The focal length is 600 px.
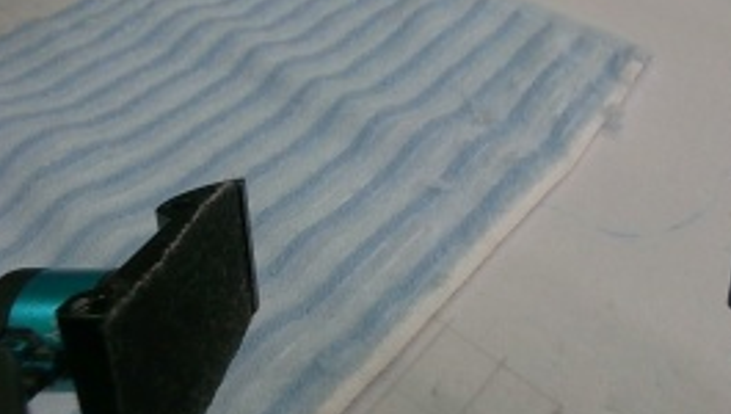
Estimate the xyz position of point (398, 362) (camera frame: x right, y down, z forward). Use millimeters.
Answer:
(10, 44, 172)

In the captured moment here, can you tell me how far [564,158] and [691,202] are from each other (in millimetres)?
47

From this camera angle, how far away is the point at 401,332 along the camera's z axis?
17.8 cm

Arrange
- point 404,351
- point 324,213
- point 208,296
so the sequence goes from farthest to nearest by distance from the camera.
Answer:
point 324,213 → point 404,351 → point 208,296

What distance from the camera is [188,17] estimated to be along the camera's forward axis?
0.31m

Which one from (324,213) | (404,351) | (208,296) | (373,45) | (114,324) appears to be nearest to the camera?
(114,324)

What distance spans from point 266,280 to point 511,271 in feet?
0.26

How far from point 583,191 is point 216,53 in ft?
0.58

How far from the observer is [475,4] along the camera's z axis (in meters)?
0.30

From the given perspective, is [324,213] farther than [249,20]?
No

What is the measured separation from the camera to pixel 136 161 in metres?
0.24

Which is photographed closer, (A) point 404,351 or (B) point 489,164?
(A) point 404,351

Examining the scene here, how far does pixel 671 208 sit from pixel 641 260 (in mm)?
27

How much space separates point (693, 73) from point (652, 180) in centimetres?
7.4

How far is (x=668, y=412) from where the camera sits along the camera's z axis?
15.3 centimetres

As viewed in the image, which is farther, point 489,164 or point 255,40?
point 255,40

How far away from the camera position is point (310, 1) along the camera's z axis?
1.015 ft

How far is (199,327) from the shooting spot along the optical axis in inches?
3.39

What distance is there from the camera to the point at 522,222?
0.660 feet

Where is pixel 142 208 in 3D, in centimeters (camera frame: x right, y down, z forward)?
(-7.8, 0.0, 22.1)

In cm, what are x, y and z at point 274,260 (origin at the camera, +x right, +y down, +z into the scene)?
(-2.9, 1.7, 20.0)

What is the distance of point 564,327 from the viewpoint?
0.17 m

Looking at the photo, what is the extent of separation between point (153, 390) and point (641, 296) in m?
0.15
